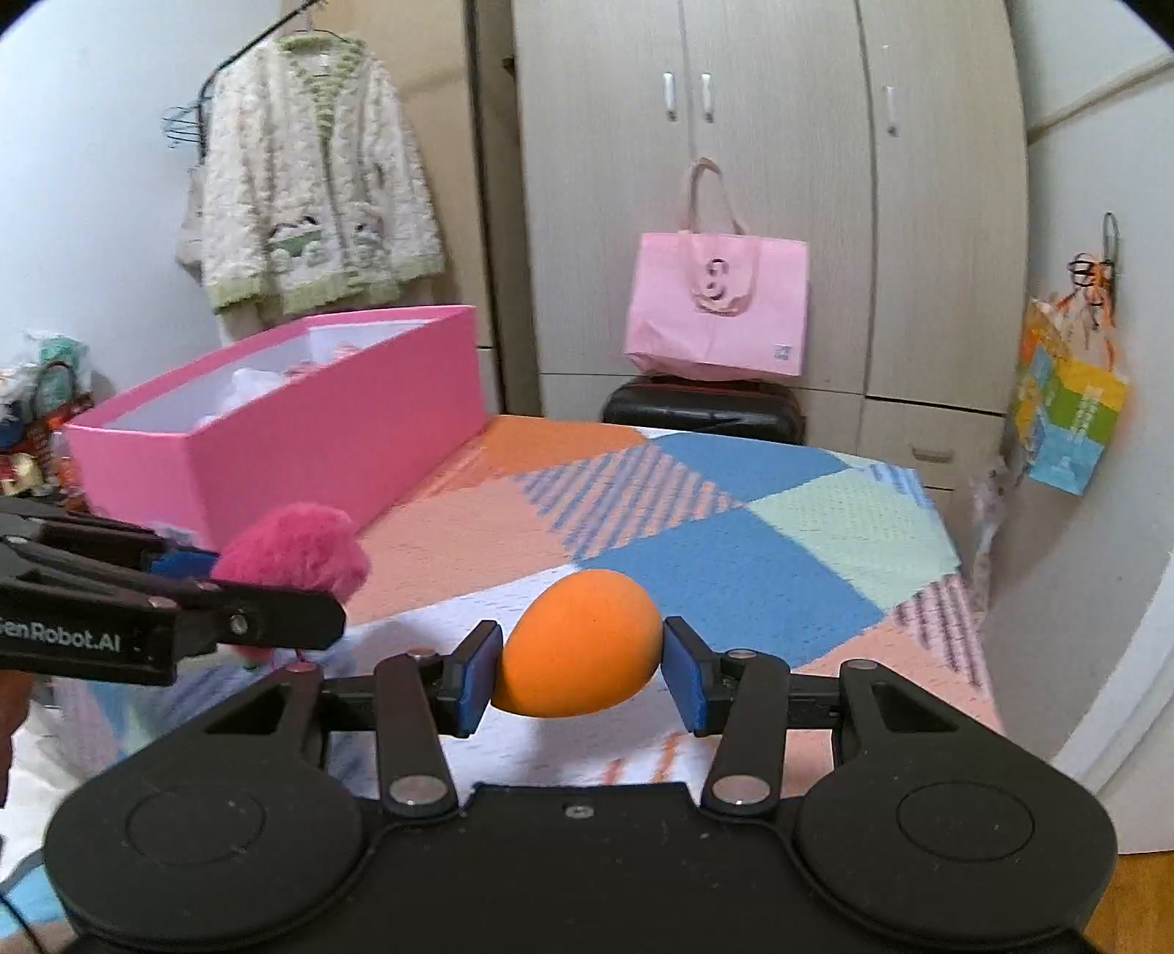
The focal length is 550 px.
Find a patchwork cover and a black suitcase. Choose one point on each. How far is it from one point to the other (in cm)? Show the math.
Patchwork cover: at (813, 558), depth ≈ 28.3 cm
Black suitcase: at (739, 409), depth ≈ 89.0 cm
Offset across the image ≈ 24.4 cm
Depth offset = 89.0 - 28.3 = 60.7 cm
Straight-line distance = √(offset across the image² + depth offset²) = √(24.4² + 60.7²) = 65.4 cm
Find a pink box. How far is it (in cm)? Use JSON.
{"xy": [356, 432], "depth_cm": 31.5}
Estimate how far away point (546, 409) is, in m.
1.231
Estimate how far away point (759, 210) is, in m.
0.883
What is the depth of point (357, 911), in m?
0.037
